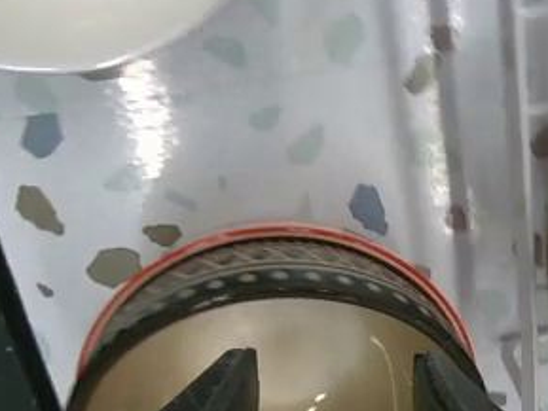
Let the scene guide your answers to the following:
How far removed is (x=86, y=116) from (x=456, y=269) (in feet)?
0.436

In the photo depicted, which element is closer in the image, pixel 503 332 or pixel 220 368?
pixel 220 368

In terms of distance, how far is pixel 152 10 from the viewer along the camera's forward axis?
180 mm

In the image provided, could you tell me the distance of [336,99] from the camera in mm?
237

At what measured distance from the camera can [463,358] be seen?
177 mm

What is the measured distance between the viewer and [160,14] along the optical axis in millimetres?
176

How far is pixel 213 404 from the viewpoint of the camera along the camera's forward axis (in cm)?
10.6

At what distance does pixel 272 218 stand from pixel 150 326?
0.086 meters

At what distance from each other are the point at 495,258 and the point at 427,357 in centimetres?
13.7

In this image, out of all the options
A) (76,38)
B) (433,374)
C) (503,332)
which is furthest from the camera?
(503,332)

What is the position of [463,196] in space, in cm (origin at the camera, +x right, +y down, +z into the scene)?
(6.4, -0.3, 24.8)

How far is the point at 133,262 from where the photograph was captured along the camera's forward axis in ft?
0.847

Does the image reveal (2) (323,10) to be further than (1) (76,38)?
Yes

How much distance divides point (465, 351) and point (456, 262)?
0.230ft

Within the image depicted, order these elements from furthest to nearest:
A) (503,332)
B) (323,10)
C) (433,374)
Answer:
(503,332) → (323,10) → (433,374)

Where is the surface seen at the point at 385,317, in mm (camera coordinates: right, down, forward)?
(27, 27, 175)

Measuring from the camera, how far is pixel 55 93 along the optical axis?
0.778 feet

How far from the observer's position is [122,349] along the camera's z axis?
17.5 cm

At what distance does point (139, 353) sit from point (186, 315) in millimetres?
15

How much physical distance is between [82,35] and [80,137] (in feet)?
0.229

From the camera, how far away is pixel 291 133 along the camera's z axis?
24.1cm

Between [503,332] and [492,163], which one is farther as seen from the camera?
[503,332]

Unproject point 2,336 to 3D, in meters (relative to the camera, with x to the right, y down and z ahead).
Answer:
(-0.095, 0.046, 0.266)
